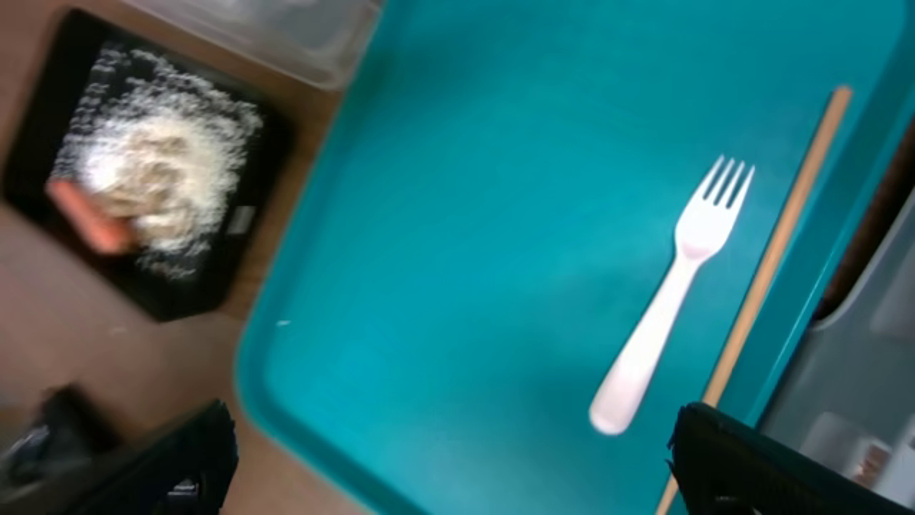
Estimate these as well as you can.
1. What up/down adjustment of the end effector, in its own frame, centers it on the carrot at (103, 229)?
7.2 cm down.
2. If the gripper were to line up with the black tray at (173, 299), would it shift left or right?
Left.
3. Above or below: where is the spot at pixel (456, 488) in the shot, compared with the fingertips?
Below.
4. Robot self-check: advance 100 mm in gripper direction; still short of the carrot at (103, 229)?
Yes.
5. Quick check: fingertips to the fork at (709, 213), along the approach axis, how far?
16.0 cm.
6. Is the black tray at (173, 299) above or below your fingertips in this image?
Above.
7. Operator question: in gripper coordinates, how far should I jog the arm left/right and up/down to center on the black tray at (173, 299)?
21.8 cm to the left, 10.8 cm down.
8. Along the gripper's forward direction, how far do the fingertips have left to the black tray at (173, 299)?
23.6 cm.
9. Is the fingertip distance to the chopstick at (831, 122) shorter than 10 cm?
No.
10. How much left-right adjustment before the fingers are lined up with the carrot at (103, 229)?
30.1 cm to the left.
